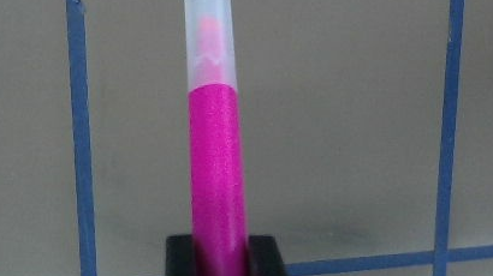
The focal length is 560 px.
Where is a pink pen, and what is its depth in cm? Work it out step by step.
Pixel: (213, 99)
Endpoints: (191, 172), (241, 169)
Span in the image = √((241 − 191)² + (172 − 169)²) = 50 px
True span ≈ 1.4 cm
Distance from the camera = focal length × true span ÷ span in the image = 560 × 1.4 ÷ 50 = 15.7 cm
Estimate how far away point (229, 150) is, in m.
0.161
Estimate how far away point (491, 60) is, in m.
0.366
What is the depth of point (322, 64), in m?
0.350
